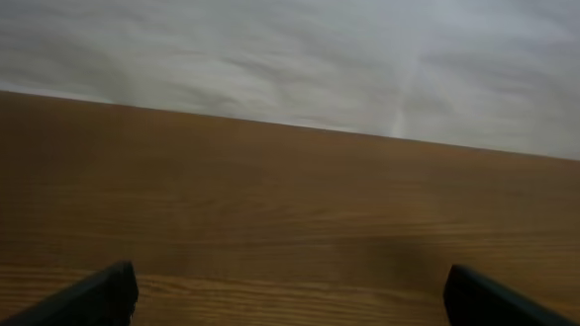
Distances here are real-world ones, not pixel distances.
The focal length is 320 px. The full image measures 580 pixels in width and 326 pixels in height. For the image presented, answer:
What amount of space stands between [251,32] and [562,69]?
588 millimetres

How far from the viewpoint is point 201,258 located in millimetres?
318

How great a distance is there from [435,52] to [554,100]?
27.8cm

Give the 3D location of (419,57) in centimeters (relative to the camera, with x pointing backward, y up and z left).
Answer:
(-58.9, 19.3, -23.7)

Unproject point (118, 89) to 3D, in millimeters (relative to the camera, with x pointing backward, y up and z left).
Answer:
(-594, 138, 321)

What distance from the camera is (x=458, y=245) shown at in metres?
0.395

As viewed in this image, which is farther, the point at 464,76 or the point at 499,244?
the point at 464,76

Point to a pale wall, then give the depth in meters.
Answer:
(294, 55), 0.580 meters

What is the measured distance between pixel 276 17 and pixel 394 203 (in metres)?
0.363

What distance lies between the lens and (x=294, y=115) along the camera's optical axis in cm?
63.5

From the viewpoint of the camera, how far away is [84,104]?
59.0 centimetres

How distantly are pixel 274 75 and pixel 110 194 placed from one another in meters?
0.348

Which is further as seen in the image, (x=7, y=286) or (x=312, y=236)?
(x=312, y=236)

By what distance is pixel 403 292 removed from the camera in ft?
1.043

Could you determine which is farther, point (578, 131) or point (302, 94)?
point (578, 131)

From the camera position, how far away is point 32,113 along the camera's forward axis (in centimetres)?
52.9

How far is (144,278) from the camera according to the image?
0.288 m

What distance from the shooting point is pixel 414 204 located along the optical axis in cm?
45.9
